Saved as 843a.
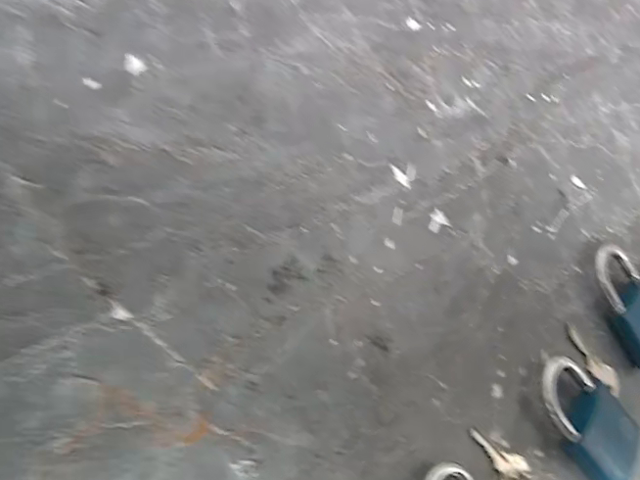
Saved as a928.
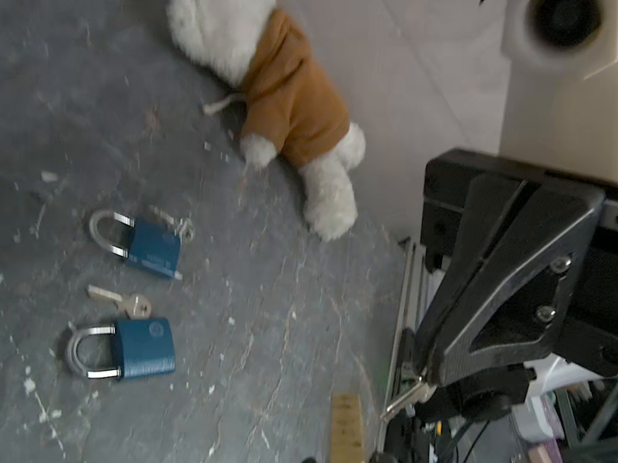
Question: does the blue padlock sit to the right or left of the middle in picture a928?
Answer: Left

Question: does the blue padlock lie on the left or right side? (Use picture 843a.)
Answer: Right

